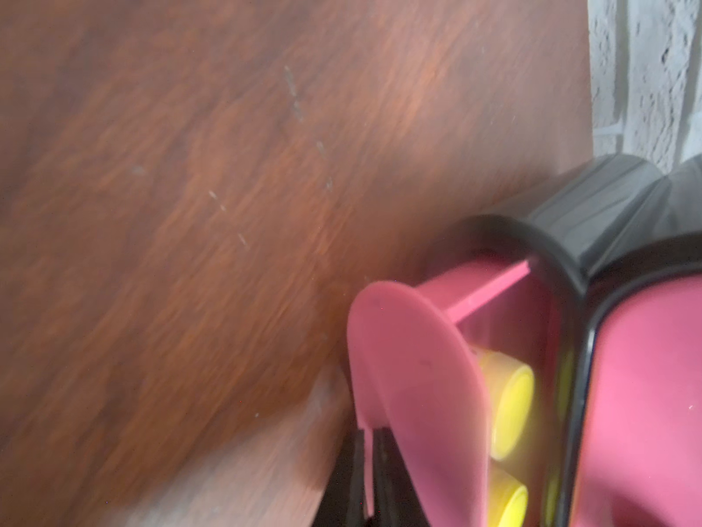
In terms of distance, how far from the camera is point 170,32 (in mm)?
64

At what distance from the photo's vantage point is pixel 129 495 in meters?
0.071

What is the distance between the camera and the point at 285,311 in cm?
9.0

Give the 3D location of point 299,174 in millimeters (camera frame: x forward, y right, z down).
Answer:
(86, -15, -24)

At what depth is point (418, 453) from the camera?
0.081 metres

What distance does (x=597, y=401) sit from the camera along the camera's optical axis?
0.078m

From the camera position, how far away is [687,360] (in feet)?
0.203

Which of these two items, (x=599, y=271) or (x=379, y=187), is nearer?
(x=599, y=271)

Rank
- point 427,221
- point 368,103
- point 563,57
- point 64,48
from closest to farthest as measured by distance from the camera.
point 64,48 → point 368,103 → point 427,221 → point 563,57

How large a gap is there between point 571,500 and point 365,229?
0.111m

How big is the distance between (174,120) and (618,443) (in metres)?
0.138

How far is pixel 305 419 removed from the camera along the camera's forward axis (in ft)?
0.330

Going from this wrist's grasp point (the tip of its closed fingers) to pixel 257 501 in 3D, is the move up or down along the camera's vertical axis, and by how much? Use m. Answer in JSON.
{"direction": "down", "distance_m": 0.018}

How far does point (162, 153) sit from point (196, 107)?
12 mm

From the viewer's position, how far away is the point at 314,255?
93mm

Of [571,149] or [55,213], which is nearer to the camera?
[55,213]

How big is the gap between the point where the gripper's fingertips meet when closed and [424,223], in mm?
79

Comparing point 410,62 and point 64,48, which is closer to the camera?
point 64,48

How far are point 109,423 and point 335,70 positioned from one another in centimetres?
10.1

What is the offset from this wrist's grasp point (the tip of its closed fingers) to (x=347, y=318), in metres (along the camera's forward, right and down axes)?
(0.012, -0.008, -0.034)

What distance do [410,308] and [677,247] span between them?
6.1cm

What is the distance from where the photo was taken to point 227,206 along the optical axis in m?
0.076

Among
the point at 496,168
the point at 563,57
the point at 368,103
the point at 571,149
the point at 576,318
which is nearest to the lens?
the point at 576,318

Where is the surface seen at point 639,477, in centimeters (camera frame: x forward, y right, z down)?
(7.6, 8.2, 5.6)

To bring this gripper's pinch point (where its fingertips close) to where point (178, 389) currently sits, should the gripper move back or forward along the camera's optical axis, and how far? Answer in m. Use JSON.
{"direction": "back", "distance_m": 0.019}

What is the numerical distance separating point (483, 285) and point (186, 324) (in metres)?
0.077

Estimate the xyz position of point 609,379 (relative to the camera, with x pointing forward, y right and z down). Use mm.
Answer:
(74, 70, 30)
